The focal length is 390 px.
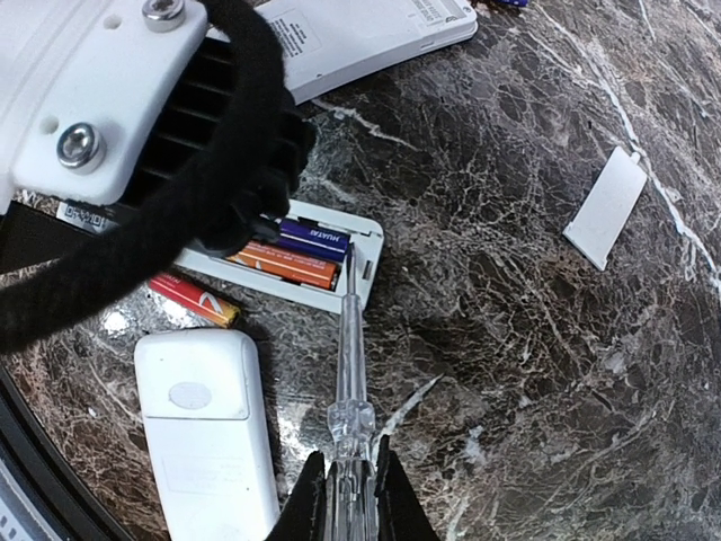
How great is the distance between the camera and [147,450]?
0.508 feet

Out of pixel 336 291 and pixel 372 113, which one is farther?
pixel 372 113

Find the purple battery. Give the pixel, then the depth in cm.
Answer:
(317, 237), 13.6 cm

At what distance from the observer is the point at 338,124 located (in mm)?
161

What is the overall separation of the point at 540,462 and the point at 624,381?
0.057 meters

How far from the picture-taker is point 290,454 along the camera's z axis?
15.3 cm

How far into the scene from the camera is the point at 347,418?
85 mm

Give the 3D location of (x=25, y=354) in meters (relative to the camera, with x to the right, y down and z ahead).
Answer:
(-0.182, 0.047, 0.160)

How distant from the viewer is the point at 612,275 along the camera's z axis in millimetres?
152

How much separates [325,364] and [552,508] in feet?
0.441

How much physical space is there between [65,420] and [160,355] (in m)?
0.090

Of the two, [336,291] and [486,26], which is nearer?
[336,291]

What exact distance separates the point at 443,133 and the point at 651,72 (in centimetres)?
14.7

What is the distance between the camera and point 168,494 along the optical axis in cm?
13.6

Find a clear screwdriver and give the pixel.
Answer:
(347, 373)

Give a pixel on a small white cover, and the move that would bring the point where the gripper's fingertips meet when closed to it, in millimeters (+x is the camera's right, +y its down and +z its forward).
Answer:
(607,207), offset (121, -82, 59)

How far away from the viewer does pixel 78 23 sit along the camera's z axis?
42 mm

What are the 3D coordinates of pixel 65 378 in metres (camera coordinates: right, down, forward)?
(-0.148, 0.055, 0.158)

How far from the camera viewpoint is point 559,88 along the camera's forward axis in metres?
0.158
